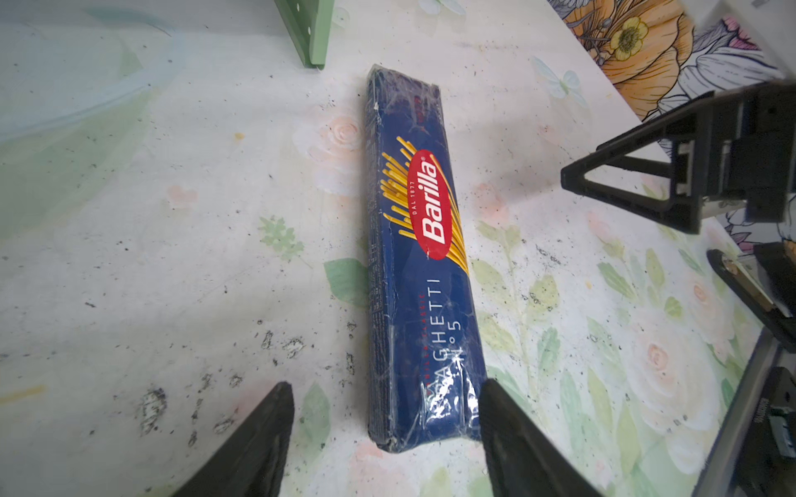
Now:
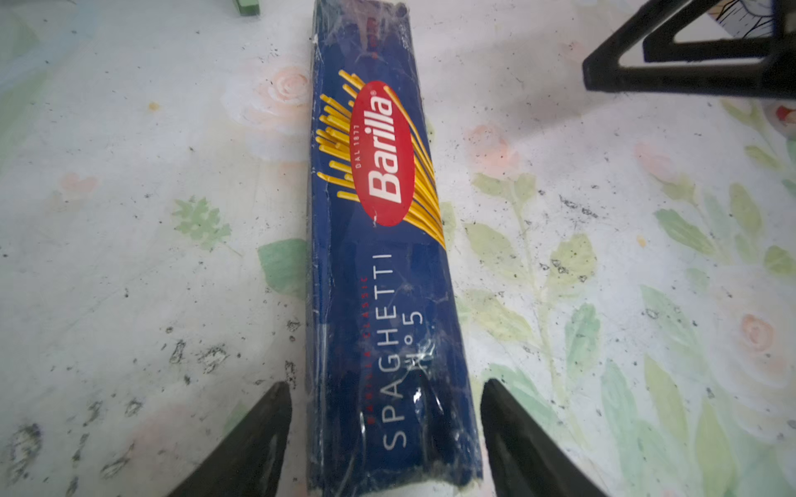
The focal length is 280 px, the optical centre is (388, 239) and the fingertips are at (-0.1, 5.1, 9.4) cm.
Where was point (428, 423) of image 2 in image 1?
[464, 397]
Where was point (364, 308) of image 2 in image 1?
[422, 316]
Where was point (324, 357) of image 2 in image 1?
[392, 348]
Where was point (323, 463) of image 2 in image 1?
[395, 421]
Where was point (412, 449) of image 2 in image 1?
[454, 414]
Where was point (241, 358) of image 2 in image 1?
[314, 348]
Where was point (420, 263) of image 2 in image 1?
[457, 288]
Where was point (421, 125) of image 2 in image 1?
[452, 186]
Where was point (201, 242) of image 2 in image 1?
[281, 254]
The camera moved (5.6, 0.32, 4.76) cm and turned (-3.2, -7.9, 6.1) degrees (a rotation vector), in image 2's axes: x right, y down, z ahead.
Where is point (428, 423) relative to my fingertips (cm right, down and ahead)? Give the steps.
Match in image 1: (464, 397)
Lens distortion: small
Without the rotation = (464, 397) rotated by (3.2, 7.9, -6.1) degrees = (521, 373)
Parallax in x = 521 - 428 = 93 px
Pixels from centre = 521 - 388 = 133 px
Depth = (focal length · move right - pixels from centre · move ahead) / parallax = (280 · 5.6 - 133 · 4.76) / 93 = (1568 - 633.08) / 93 = 934.92 / 93 = 10.1 cm
Right of the camera ≈ 1.5 cm
Down from the camera ≈ 6.2 cm
From the fingertips = (right, down, depth) - fingertips = (1.5, 6.2, 10.1) - (-0.1, 5.1, 9.4) = (1.6, 1.1, 0.7) cm
Between the fingers? maybe
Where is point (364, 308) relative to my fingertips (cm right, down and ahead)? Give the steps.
Match in image 1: (422, 316)
Lens distortion: small
Without the rotation = (422, 316) rotated by (3.2, 7.9, -6.1) degrees = (469, 295)
Parallax in x = 469 - 364 = 105 px
Pixels from centre = 469 - 388 = 81 px
Depth = (focal length · move right - pixels from centre · move ahead) / parallax = (280 · 5.6 - 81 · 4.76) / 105 = (1568 - 385.56) / 105 = 1182.44 / 105 = 11.3 cm
Right of the camera ≈ -0.9 cm
Down from the camera ≈ 2.6 cm
From the fingertips = (right, down, depth) - fingertips = (-0.9, 2.6, 11.3) - (-0.1, 5.1, 9.4) = (-0.8, -2.5, 1.9) cm
Between the fingers? no
